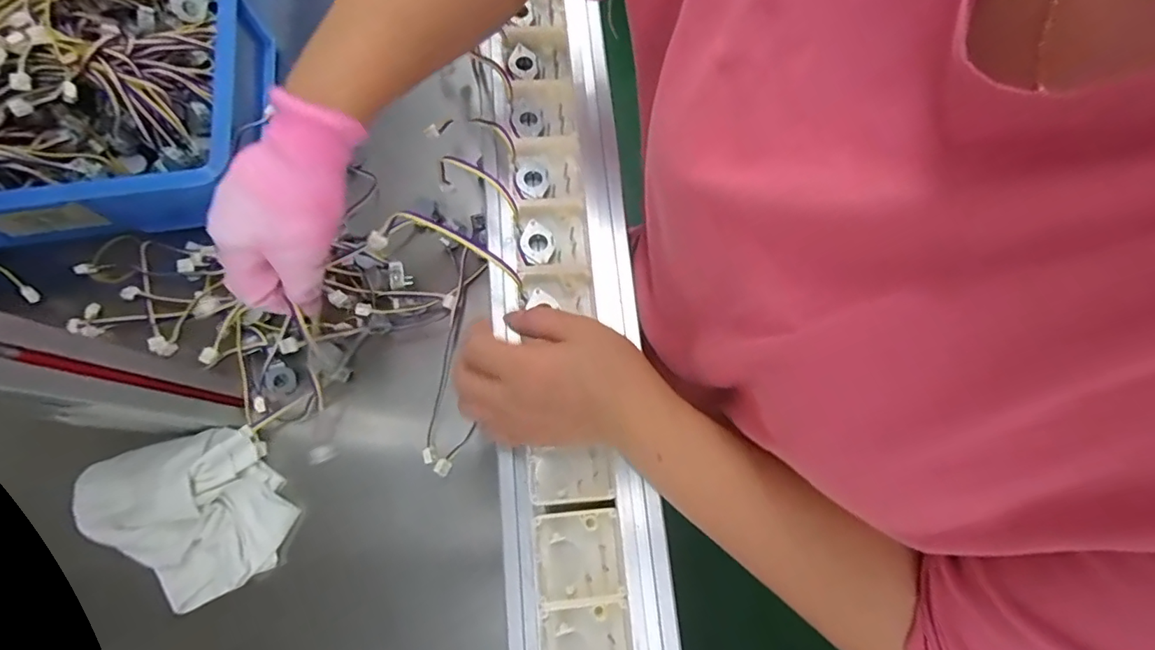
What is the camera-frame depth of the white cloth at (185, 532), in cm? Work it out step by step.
Edge pixels: (81, 534), (263, 443)
Actual span across the view ≈ 16.9 cm
Span in pixels = √((263 - 81)² + (534 - 443)²) = 203 px
Focal length ≈ 540 px
Distance from the camera = focal length · actual span / span in pixels = 540 · 16.9 / 203 = 45.0 cm
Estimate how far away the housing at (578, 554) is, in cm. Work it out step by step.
Edge pixels: (574, 511), (582, 598)
Actual span across the view ≈ 5.3 cm
Span in pixels = √((582 - 574)² + (598 - 511)²) = 87 px
Distance from the camera = focal length · actual span / span in pixels = 540 · 5.3 / 87 = 32.9 cm
